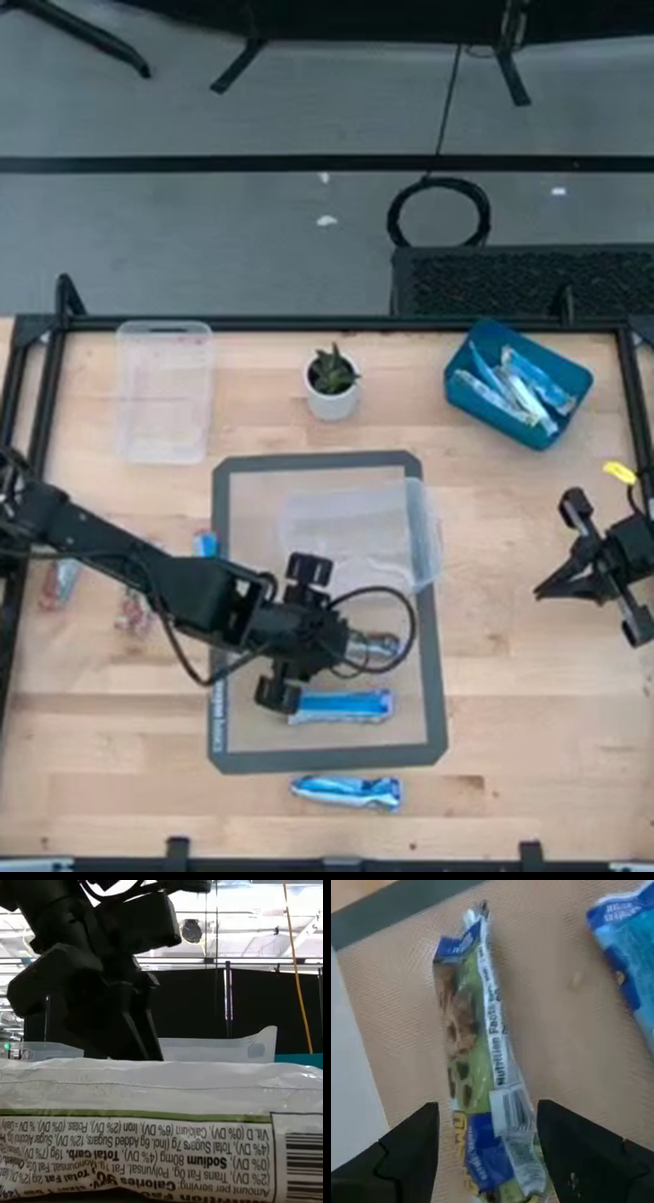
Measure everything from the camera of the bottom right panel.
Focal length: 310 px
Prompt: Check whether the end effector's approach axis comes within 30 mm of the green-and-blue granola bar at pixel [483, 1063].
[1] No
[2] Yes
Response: [2]

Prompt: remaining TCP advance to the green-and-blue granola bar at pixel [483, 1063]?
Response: 1.4 cm

